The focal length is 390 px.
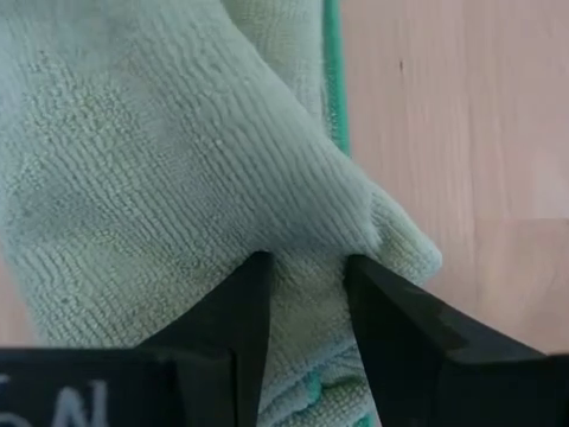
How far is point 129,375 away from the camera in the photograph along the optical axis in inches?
1.32

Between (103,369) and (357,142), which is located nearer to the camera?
(103,369)

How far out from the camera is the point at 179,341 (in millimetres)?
61

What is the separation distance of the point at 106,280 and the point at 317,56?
9.8cm

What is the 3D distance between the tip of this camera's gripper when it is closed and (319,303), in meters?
0.009

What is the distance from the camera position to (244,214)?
0.113m

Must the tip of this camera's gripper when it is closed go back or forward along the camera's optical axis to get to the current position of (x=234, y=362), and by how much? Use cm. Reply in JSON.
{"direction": "back", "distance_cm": 4.4}

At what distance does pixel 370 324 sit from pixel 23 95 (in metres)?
0.121

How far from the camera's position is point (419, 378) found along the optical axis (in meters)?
0.067

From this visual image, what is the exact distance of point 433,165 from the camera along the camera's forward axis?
0.128m

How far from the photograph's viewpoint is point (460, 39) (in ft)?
0.434

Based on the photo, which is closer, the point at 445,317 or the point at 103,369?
the point at 103,369

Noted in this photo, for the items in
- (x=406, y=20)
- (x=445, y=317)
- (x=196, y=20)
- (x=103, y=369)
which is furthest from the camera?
(x=406, y=20)

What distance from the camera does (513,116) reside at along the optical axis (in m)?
0.130

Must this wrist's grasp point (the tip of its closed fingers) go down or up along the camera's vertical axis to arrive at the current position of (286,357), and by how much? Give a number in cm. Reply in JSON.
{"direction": "down", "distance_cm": 2.3}

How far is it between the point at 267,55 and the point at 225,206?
0.167 ft

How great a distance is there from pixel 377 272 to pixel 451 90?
0.073 metres

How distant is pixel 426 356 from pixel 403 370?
0.010 metres

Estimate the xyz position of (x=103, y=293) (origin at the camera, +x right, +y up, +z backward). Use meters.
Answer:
(-0.055, -0.024, -0.114)

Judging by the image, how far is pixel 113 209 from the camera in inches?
4.55

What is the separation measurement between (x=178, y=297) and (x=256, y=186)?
41 mm

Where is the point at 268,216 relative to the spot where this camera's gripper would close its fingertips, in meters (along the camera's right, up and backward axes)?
(-0.012, 0.018, -0.003)

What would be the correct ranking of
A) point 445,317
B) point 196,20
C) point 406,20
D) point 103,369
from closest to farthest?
1. point 103,369
2. point 445,317
3. point 196,20
4. point 406,20

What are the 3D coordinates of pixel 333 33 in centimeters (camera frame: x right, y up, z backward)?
(1.7, 6.1, -13.1)

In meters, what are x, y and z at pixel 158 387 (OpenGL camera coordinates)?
(-0.011, -0.016, -0.034)

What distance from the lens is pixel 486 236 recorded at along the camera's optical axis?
0.414 feet
